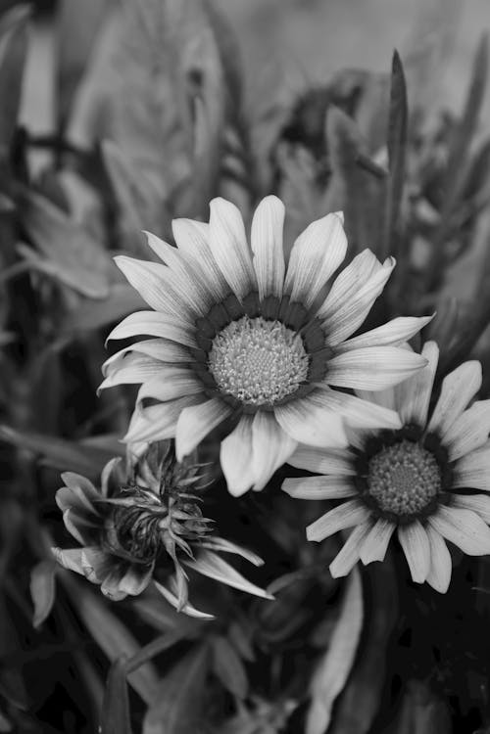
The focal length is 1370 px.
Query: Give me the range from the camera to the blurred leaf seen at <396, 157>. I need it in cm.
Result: Estimated at 36.8 cm.
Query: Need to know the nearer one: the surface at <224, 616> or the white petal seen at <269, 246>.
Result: The white petal seen at <269, 246> is in front.
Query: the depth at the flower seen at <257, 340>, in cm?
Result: The depth is 32.0 cm.
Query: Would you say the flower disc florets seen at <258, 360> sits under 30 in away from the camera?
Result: yep
